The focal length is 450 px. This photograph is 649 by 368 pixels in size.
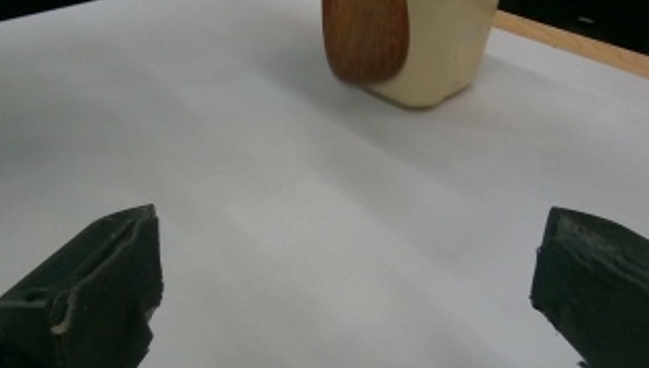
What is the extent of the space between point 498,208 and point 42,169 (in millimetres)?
277

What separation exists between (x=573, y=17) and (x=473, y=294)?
78.12 inches

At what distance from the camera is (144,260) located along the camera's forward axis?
0.080 m

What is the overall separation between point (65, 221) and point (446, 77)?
25.9 centimetres

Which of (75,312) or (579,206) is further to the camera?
(579,206)

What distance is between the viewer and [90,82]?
0.359 metres

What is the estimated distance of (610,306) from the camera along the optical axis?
7.5cm

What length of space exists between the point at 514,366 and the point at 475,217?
88 millimetres

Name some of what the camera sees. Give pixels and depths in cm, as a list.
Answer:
- container (437, 23): 29.0 cm

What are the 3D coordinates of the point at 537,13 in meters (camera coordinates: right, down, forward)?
(0.792, -0.635, 1.753)

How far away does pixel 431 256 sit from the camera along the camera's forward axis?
232 mm

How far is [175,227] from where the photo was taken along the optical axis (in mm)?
242

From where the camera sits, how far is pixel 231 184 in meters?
0.270

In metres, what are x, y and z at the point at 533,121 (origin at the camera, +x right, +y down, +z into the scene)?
(0.148, -0.044, 0.330)

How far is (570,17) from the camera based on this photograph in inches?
72.42

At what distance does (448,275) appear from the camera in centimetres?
22.3

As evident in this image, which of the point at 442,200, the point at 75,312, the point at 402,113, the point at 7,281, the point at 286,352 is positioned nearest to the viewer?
the point at 75,312

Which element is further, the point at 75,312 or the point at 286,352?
the point at 286,352
